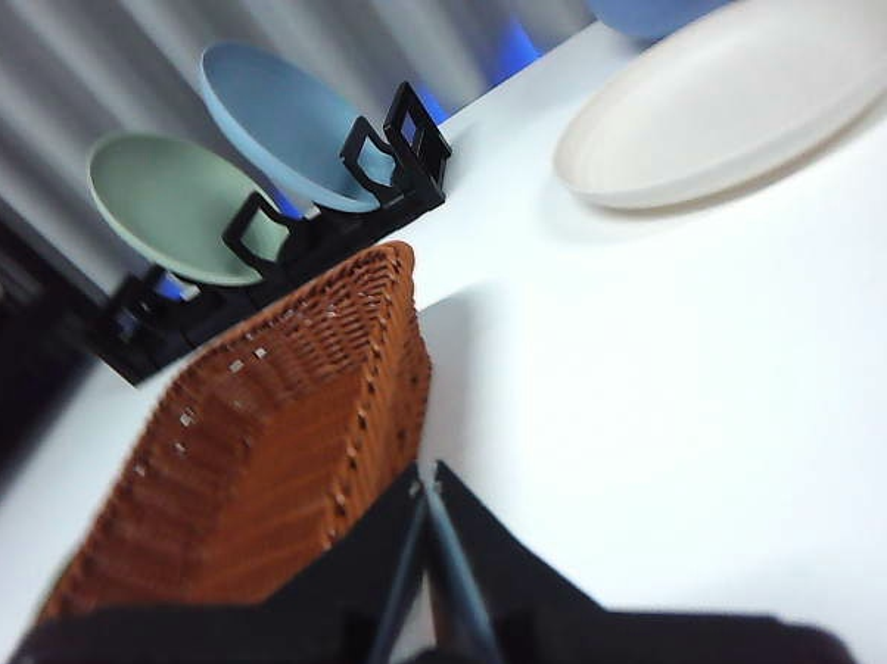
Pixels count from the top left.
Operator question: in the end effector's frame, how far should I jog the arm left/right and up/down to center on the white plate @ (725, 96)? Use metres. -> Right by 0.175m; up by 0.070m.
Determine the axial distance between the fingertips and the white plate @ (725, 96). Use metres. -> Roughly 0.316m.
